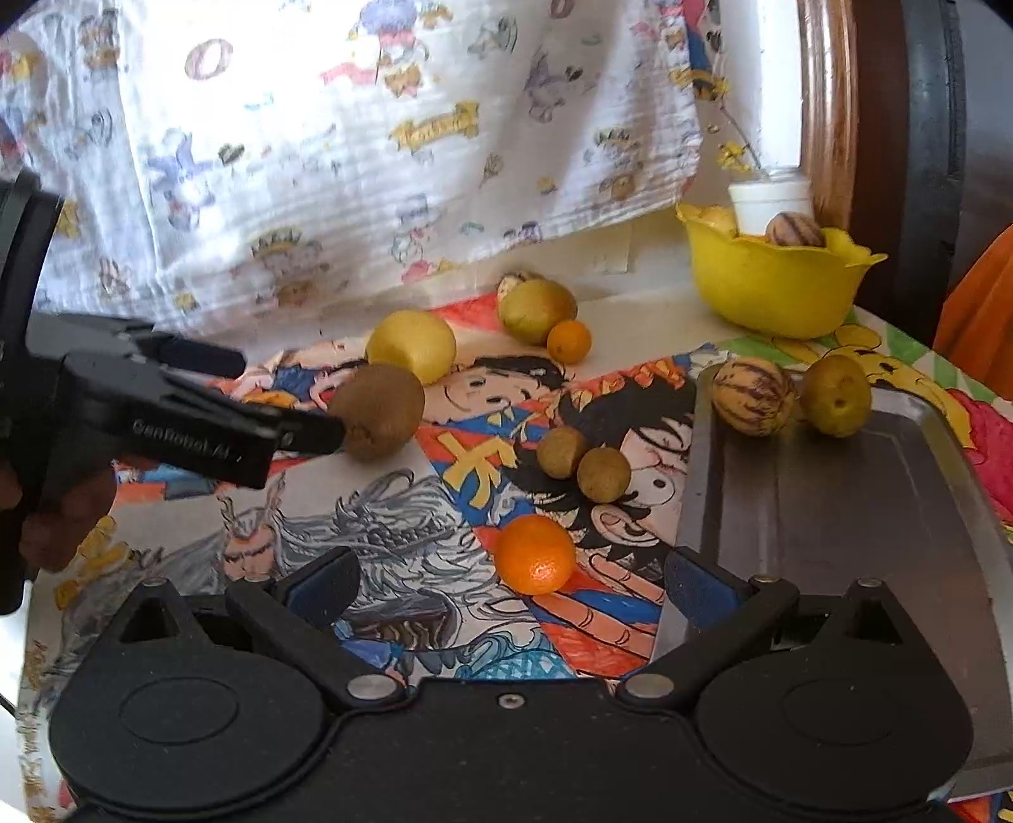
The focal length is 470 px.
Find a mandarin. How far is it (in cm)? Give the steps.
Location: (535, 554)
Endpoints: (505, 526), (564, 585)
Size in the image = sqrt((564 - 505)^2 + (585 - 526)^2) = 83 px
Actual size: about 3.4 cm
Depth = focal length * actual size / size in the image = 470 * 3.4 / 83 = 19.3 cm
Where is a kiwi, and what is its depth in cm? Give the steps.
Location: (378, 412)
Endpoints: (343, 444), (413, 374)
Size in the image = sqrt((413 - 343)^2 + (444 - 374)^2) = 99 px
Actual size: about 5.5 cm
Depth = focal length * actual size / size in the image = 470 * 5.5 / 99 = 26.1 cm
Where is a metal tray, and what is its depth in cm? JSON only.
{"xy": [843, 525], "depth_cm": 19.8}
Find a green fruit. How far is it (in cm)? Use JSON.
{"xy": [836, 395], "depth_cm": 23.2}
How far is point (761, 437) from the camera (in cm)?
26.4
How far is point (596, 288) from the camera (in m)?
0.471
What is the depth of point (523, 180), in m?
0.362
